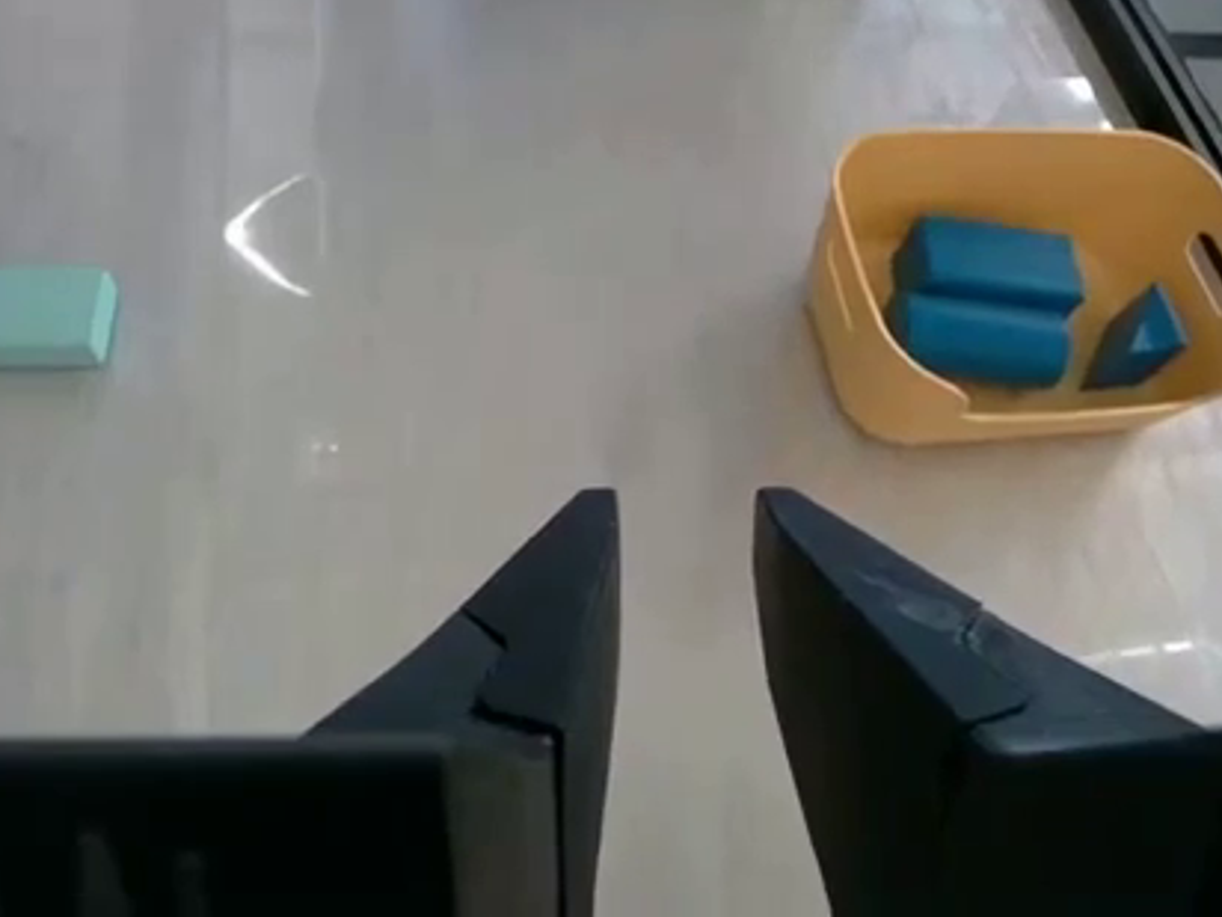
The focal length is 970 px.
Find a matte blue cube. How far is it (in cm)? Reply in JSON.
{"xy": [968, 259], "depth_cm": 34.3}
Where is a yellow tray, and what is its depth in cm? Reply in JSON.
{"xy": [1113, 188], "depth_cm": 36.2}
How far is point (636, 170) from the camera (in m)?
0.385
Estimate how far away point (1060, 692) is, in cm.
6.2
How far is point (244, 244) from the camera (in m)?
0.340
